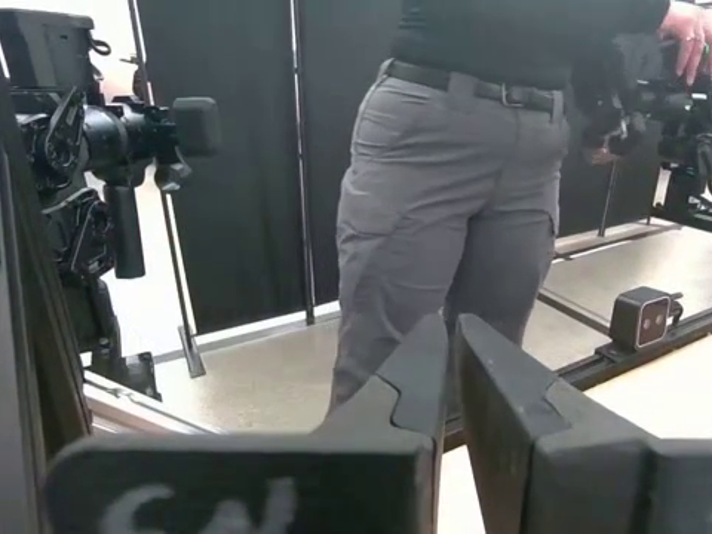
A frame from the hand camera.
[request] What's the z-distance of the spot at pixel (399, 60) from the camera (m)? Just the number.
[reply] 0.610
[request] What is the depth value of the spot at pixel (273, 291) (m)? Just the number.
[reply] 1.703
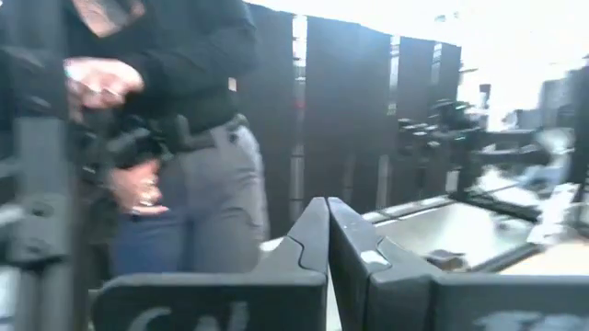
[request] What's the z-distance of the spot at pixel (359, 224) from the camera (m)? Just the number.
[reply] 0.081
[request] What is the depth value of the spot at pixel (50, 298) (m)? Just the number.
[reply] 0.125
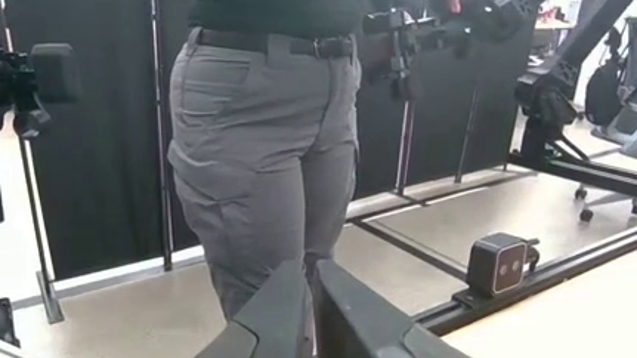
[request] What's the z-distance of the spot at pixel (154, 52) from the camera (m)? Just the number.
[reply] 1.454
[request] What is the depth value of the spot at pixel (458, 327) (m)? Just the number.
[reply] 0.423
